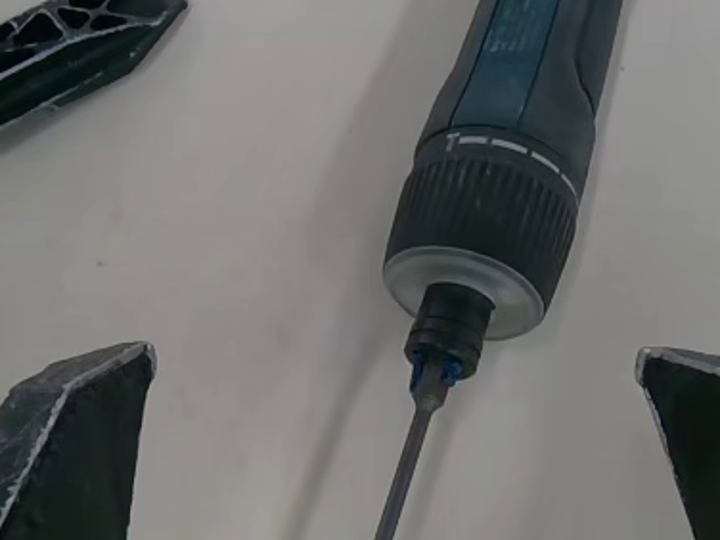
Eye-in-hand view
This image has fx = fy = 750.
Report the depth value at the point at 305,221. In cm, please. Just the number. 17.3
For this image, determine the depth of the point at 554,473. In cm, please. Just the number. 14.5
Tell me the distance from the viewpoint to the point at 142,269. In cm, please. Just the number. 16.5
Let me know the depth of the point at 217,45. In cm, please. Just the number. 19.6
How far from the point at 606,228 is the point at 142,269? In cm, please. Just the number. 10.6
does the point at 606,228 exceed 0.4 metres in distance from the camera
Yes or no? no
